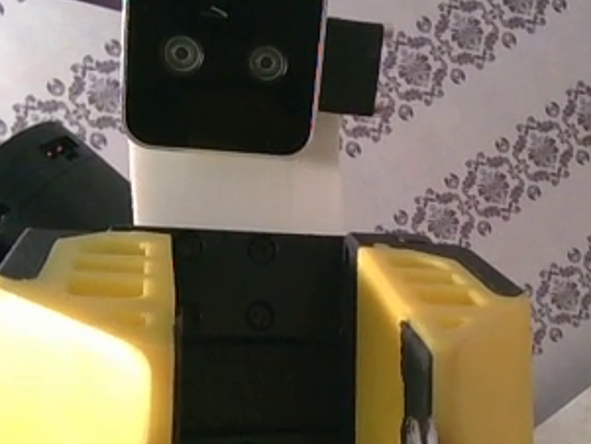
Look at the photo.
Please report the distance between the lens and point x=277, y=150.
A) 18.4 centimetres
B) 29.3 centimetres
A)
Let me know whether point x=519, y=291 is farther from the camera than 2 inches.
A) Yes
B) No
A)
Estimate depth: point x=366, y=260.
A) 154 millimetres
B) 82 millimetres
A)
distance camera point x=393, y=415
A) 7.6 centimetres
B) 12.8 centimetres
B)
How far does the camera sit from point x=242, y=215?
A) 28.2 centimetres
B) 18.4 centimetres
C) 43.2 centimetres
B)
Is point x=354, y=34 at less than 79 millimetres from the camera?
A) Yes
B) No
B)
